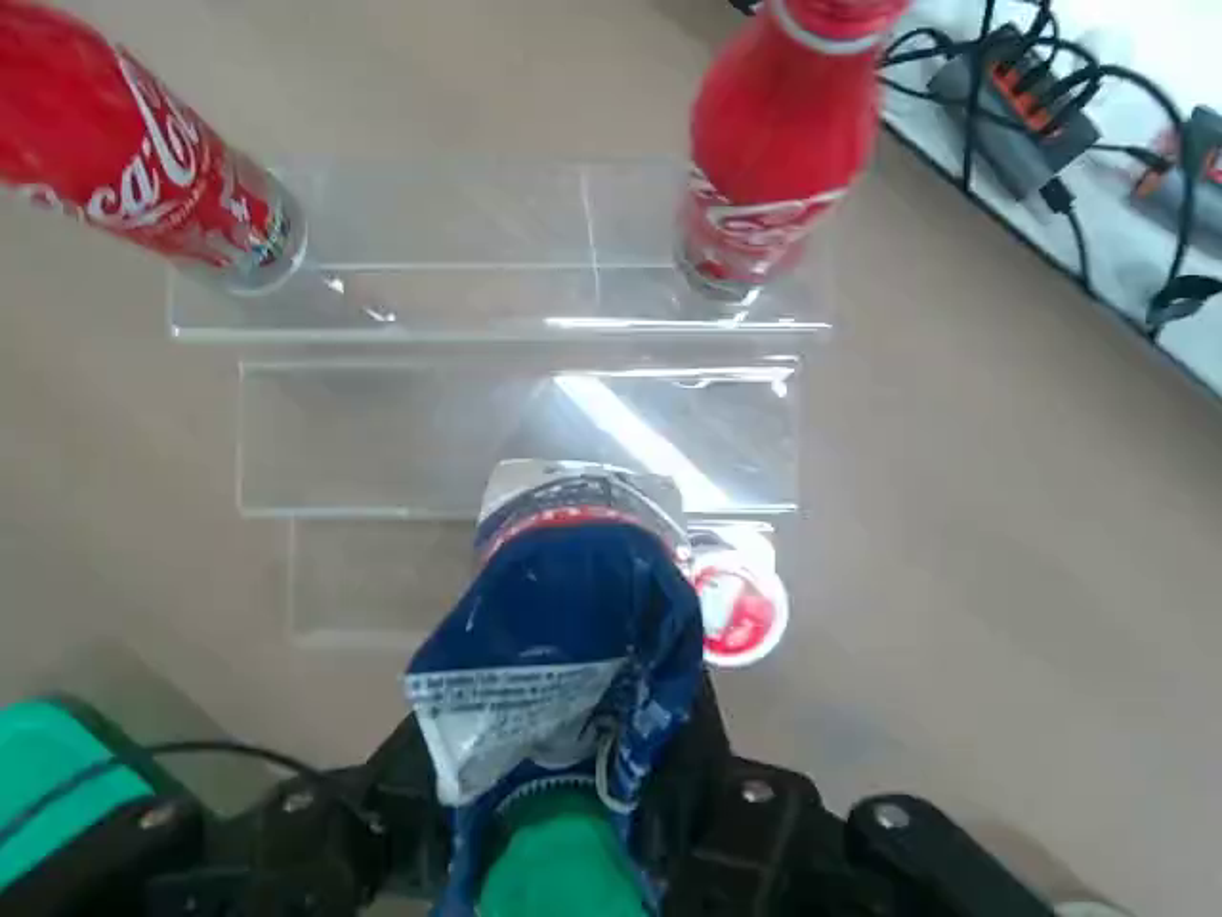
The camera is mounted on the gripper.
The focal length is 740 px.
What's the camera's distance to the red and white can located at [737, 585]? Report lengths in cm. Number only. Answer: 35
